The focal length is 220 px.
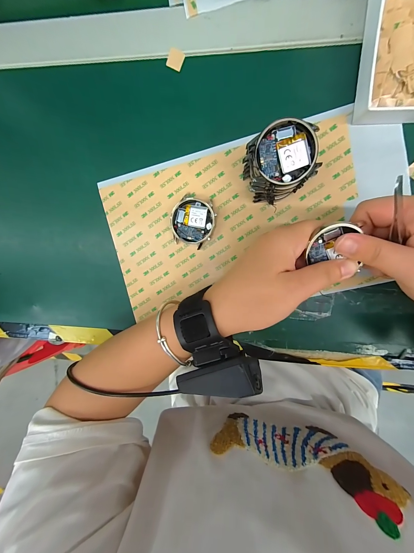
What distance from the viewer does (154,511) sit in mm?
176

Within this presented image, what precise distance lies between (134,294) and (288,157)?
0.659 ft

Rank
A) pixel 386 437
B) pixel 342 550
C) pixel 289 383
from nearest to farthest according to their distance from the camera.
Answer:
pixel 342 550, pixel 289 383, pixel 386 437

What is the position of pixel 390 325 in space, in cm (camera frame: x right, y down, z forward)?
(19.6, 5.2, 24.0)

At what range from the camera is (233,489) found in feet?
0.593

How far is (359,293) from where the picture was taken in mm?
228

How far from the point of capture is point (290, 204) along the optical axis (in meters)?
0.225

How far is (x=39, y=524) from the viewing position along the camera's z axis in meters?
0.150

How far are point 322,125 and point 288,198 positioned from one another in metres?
0.071

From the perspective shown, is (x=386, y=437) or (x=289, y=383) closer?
(x=289, y=383)

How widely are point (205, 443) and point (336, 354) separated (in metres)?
0.161

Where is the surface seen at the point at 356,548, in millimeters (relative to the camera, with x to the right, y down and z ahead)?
(105, 190, 156)

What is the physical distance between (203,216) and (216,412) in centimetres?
23.1

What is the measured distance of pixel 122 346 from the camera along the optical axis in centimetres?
21.1

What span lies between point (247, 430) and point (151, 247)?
222 millimetres

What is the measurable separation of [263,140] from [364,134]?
0.115 m

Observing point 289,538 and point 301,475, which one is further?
point 301,475

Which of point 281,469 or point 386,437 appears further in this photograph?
point 386,437

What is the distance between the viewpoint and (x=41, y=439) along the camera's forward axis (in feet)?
0.638

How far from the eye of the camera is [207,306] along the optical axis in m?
0.176

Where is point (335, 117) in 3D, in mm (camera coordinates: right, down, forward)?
(120, -149, 210)

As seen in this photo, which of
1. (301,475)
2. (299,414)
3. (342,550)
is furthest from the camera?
(299,414)

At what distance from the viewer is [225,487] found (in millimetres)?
181
